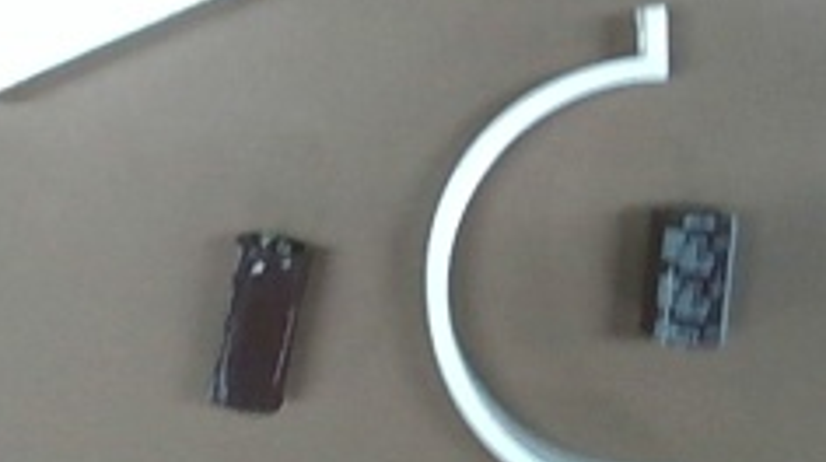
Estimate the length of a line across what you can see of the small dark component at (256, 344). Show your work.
Physical size ≈ 6.5 cm
Edges: (243, 411), (278, 236)
Size in pixels = √((278 − 243)² + (411 − 236)²) = 178 px
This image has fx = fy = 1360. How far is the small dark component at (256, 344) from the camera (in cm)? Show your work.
Depth = focal length × physical size / size in pixels = 1360 × 6.5 / 178 = 49.7 cm
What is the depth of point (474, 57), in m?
0.507
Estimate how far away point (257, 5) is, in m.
0.513
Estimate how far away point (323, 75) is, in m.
0.512
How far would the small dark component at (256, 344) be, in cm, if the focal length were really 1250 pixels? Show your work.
Depth = focal length × physical size / size in pixels = 1250 × 6.5 / 178 = 45.6 cm
